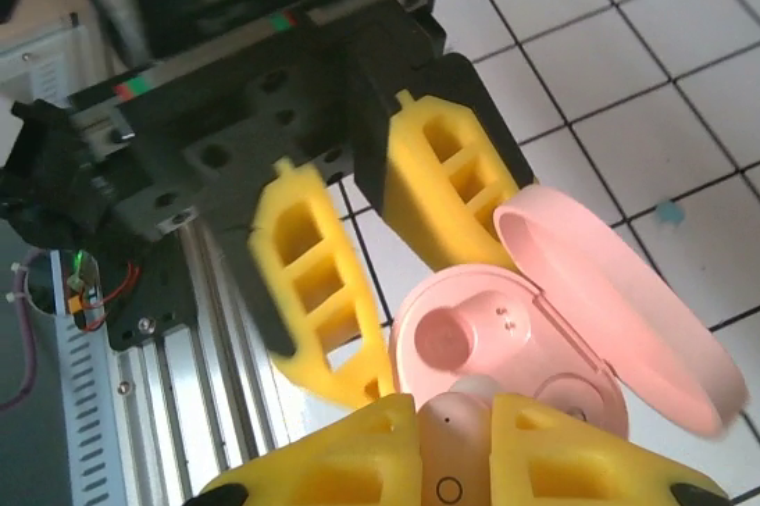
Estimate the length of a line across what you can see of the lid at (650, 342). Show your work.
Physical span ≈ 5.4 cm
Edges: (509, 201), (729, 421)
Span in the image = √((729 - 509)² + (421 - 201)²) = 311 px
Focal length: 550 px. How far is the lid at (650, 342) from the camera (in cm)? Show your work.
Distance = focal length · physical span / span in the image = 550 · 5.4 / 311 = 9.5 cm
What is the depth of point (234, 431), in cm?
40.6
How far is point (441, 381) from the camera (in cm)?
11.7
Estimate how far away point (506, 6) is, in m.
0.533
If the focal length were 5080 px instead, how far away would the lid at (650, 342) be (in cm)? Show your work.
Distance = focal length · physical span / span in the image = 5080 · 5.4 / 311 = 88.2 cm
